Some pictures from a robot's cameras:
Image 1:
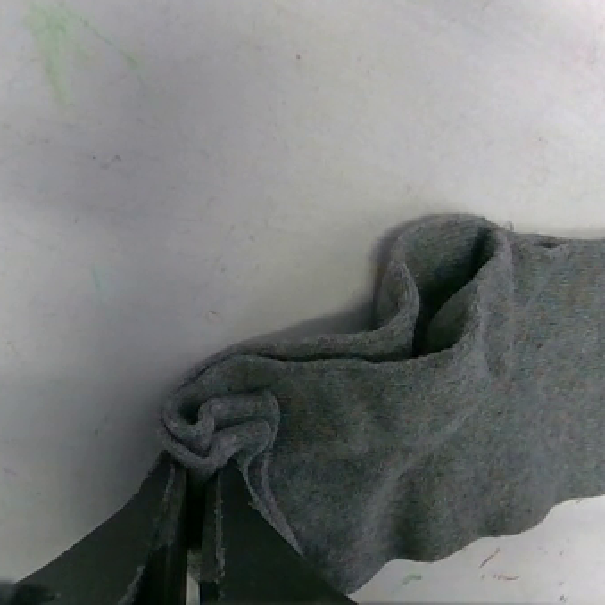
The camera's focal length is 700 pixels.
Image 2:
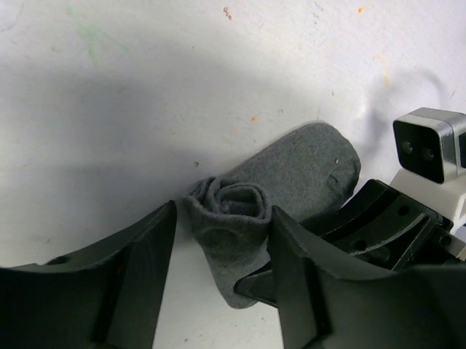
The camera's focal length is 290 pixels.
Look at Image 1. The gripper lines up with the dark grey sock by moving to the right.
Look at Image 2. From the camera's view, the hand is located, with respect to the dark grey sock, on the left.
